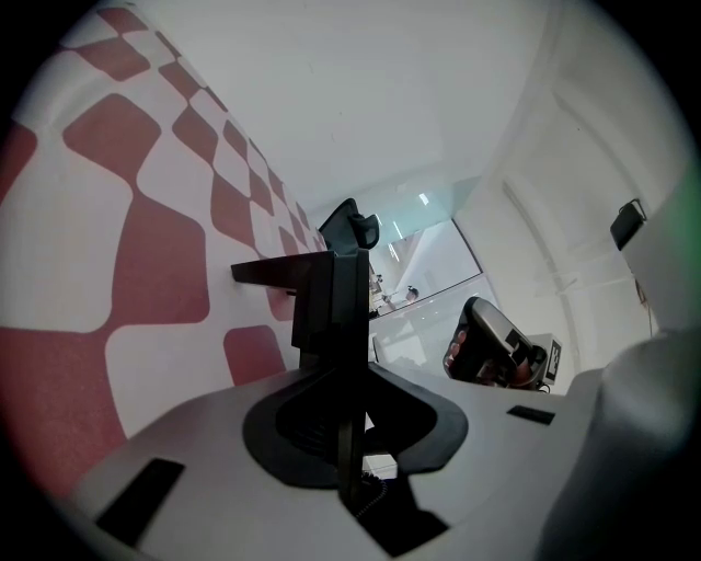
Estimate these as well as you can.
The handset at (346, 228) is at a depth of 1.058 meters.
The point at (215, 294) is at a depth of 0.100 meters.
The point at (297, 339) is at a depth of 0.109 meters.
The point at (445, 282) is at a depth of 2.119 meters.
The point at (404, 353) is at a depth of 1.960 meters.
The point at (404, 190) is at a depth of 1.342 meters.
